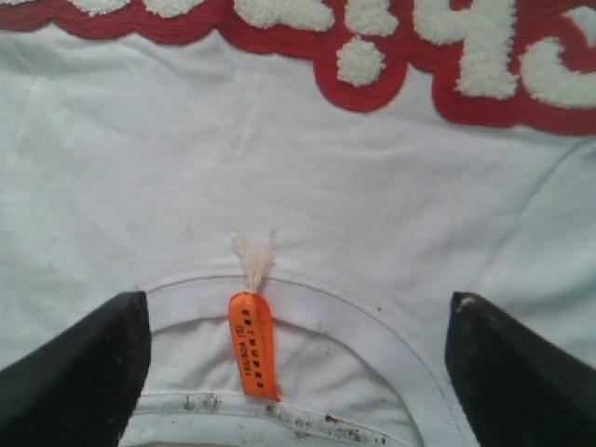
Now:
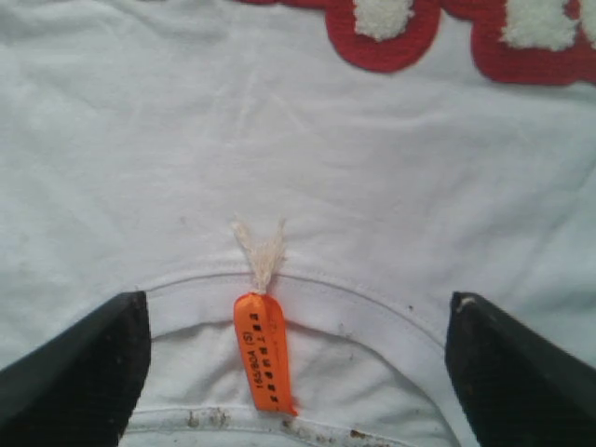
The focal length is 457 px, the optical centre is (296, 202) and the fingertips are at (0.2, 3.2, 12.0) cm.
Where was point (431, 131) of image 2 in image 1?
[399, 161]
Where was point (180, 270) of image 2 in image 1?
[184, 271]
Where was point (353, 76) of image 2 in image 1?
[335, 114]
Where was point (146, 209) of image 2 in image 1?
[158, 219]
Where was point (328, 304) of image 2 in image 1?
[309, 304]
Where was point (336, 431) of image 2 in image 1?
[313, 416]
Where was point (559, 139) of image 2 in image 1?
[504, 170]
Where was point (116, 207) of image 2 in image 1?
[132, 216]
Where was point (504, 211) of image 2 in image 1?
[459, 229]
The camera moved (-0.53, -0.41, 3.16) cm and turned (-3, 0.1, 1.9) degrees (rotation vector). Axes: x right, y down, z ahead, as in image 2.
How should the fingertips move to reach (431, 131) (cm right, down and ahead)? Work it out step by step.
Match in image 1: (399, 161)
Lens distortion: small
Without the rotation = (399, 161) rotated by (3, -0.1, -1.9) degrees = (397, 133)
Disparity in x = 397 - 431 = -34 px
Pixels from centre = 397 - 296 = 101 px
Depth = (focal length * move right - pixels from centre * move ahead) / disparity = (457 * (-0.53) - 101 * 3.16) / (-34) = (-242.21 - 319.16) / (-34) = -561.37 / (-34) = 16.5 cm
Right of the camera = (x - centre x) * depth / focal length = (431 - 296) * 16.5 / 457 = 4.9 cm
Down from the camera = (y - centre y) * depth / focal length = (131 - 202) * 16.5 / 457 = -2.6 cm
From the fingertips = (right, down, depth) - fingertips = (4.9, -2.6, 16.5) - (0.2, 3.2, 12.0) = (4.7, -5.8, 4.5) cm
If I closed now, would that point be between the fingertips? no
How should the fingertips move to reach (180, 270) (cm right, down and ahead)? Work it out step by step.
Match in image 1: (184, 271)
Lens distortion: small
Without the rotation = (184, 271) rotated by (3, -0.1, -1.9) degrees = (186, 250)
Disparity in y = 250 - 270 = -20 px
Pixels from centre = 250 - 202 = 48 px
Depth = (focal length * move down - pixels from centre * move ahead) / disparity = (457 * (-0.41) - 48 * 3.16) / (-20) = (-187.37 - 151.68) / (-20) = -339.05 / (-20) = 17.0 cm
Right of the camera = (x - centre x) * depth / focal length = (180 - 296) * 17.0 / 457 = -4.3 cm
Down from the camera = (y - centre y) * depth / focal length = (270 - 202) * 17.0 / 457 = 2.5 cm
From the fingertips = (right, down, depth) - fingertips = (-4.3, 2.5, 17.0) - (0.2, 3.2, 12.0) = (-4.5, -0.7, 5.0) cm
If I closed now, would that point be between the fingertips? no
